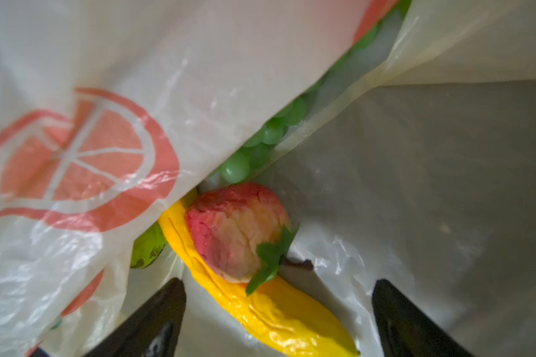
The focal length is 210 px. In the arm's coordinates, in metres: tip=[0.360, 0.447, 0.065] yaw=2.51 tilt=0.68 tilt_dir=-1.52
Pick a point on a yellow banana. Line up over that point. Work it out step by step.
Yellow banana: at (278, 308)
Where the gripper would land: (312, 252)
Offset right in the picture ≈ -0.012 m
Offset up in the picture ≈ -0.024 m
Picture right, in the arm's axes = (cos(yaw), sin(yaw)) = (cos(2.51), sin(2.51)) = (-0.807, 0.590)
Picture up, in the arm's axes = (-sin(yaw), cos(yaw)) = (-0.590, -0.807)
Move = offset right · picture right + offset up · picture up = -0.012 · (-0.807, 0.590) + (-0.024) · (-0.590, -0.807) = (0.024, 0.012) m
Goal = tip + move = (0.360, 0.447) + (0.024, 0.012) = (0.384, 0.459) m
Distance to move = √(0.024² + 0.012²) = 0.027 m
Lined up already (within 0.02 m)? 0.027 ≥ 0.02, so no
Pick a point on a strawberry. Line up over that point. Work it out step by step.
Strawberry: at (231, 229)
Where the gripper would land: (312, 252)
Offset right in the picture ≈ -0.026 m
Offset up in the picture ≈ 0.021 m
Picture right, in the arm's axes = (cos(yaw), sin(yaw)) = (cos(2.51), sin(2.51)) = (-0.807, 0.590)
Picture up, in the arm's axes = (-sin(yaw), cos(yaw)) = (-0.590, -0.807)
Move = offset right · picture right + offset up · picture up = -0.026 · (-0.807, 0.590) + 0.021 · (-0.590, -0.807) = (0.009, -0.032) m
Goal = tip + move = (0.360, 0.447) + (0.009, -0.032) = (0.369, 0.415) m
Distance to move = √(0.009² + (-0.032)²) = 0.033 m
Lined up already (within 0.02 m)? 0.033 ≥ 0.02, so no
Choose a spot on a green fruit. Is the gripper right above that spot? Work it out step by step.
Green fruit: at (149, 245)
Where the gripper would land: (312, 252)
Offset right in the picture ≈ -0.117 m
Offset up in the picture ≈ -0.003 m
Picture right, in the arm's axes = (cos(yaw), sin(yaw)) = (cos(2.51), sin(2.51)) = (-0.807, 0.590)
Picture up, in the arm's axes = (-sin(yaw), cos(yaw)) = (-0.590, -0.807)
Move = offset right · picture right + offset up · picture up = -0.117 · (-0.807, 0.590) + (-0.003) · (-0.590, -0.807) = (0.096, -0.067) m
Goal = tip + move = (0.360, 0.447) + (0.096, -0.067) = (0.456, 0.380) m
Distance to move = √(0.096² + (-0.067)²) = 0.117 m
Lined up (within 0.02 m)? 0.117 ≥ 0.02, so no
